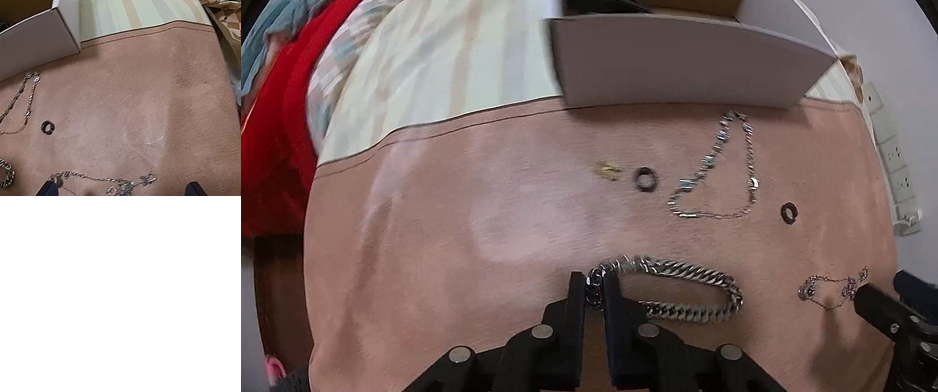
Say the depth of point (0,62).
Answer: 0.171 m
Compute the depth of point (96,45) in camera coordinates.
Answer: 0.199 m
Which has the lower depth value, point (164,31) or point (154,84)?
Answer: point (154,84)
how far is point (164,31) from point (96,45) in real life
Answer: 0.080 m
